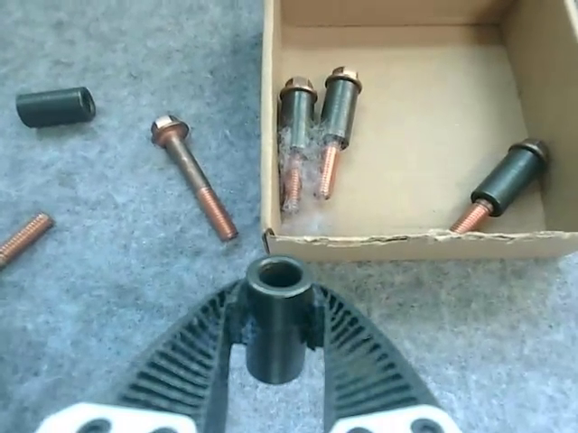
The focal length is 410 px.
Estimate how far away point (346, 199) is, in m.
0.22
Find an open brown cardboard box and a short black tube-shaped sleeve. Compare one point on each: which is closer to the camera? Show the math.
Open brown cardboard box: at (268, 135), depth ≈ 17.1 cm
Short black tube-shaped sleeve: at (57, 105), depth ≈ 21.8 cm
Comparison: 17.1 < 21.8
Closer: open brown cardboard box
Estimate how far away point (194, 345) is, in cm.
9.6
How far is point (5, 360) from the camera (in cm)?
18.7
